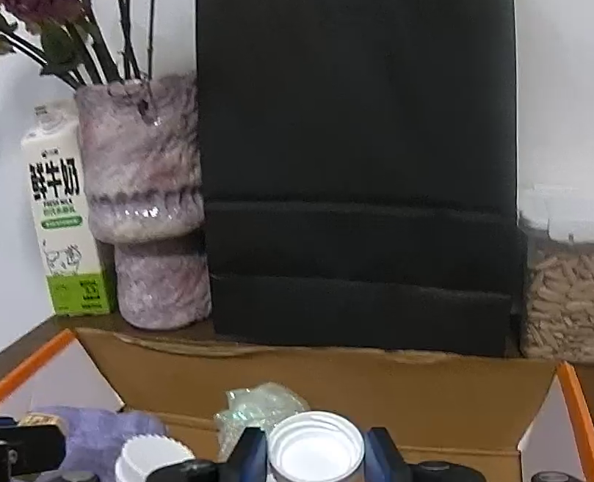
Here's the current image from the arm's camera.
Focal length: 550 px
Q: Which is nearer to the camera, would you say: the point at <120, 307> or the round white ribbed cap at <315, 454>?
A: the round white ribbed cap at <315, 454>
B: the point at <120, 307>
A: A
Q: what's the gap in depth from the point at <91, 467> to the point at <60, 39>
A: 44.6 cm
B: 21.0 cm
C: 9.9 cm
A: B
Q: Given the point at <70, 218> and the point at <188, 80>, return the one farther from the camera.
A: the point at <70, 218>
B: the point at <188, 80>
A: A
Q: The point at <227, 188> is less than 30 cm from camera, true?
A: No
B: Yes
A: A
Q: How far does the point at <91, 467> sit from the round white ribbed cap at <315, 454>?
A: 16.9 cm
B: 30.9 cm
A: A
Q: what's the real distance the point at <434, 211> to the point at <188, 80>
A: 24.6 cm
B: 13.9 cm
A: A
Q: Length of the straight line joining the point at <120, 307> and the point at <227, 188>?
A: 19.6 cm
B: 30.8 cm
A: A
Q: i need the depth for the point at <434, 211>
A: 69.5 cm
B: 120.4 cm
C: 208.8 cm
D: 40.1 cm
A: D
